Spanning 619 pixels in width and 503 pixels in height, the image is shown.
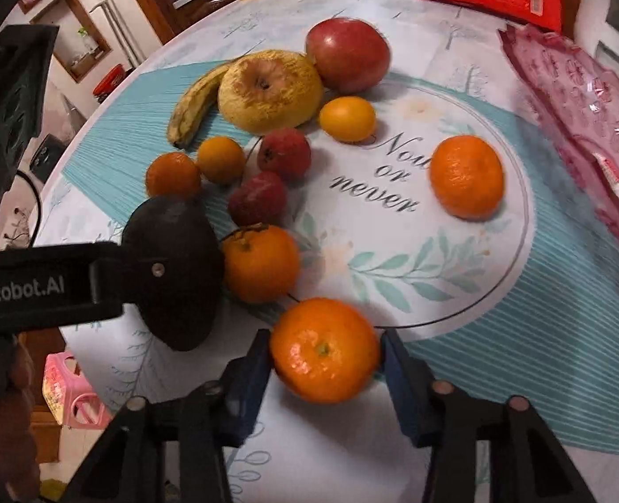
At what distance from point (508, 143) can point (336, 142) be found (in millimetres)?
132

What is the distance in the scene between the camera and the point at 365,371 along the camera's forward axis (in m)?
0.094

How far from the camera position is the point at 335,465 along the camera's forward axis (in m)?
0.103

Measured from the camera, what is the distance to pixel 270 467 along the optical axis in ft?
0.355

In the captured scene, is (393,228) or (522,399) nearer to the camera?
(522,399)

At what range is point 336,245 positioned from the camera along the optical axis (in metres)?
0.147

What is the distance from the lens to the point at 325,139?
17.7cm

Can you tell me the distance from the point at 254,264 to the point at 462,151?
0.114 metres

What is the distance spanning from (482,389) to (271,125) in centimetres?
19.9

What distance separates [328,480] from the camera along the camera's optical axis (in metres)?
0.100

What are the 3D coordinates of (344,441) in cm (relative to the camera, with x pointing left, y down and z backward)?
(-1.6, 9.3, -10.8)

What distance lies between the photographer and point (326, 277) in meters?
0.141

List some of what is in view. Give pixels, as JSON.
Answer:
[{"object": "pink stool", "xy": [75, 396]}]

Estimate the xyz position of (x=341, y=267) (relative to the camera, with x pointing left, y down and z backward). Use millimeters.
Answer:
(-17, 8, -142)

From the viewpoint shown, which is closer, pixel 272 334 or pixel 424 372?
pixel 424 372

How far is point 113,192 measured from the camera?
0.217 metres

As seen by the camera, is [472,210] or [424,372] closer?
[424,372]

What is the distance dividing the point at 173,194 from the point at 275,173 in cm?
6.8
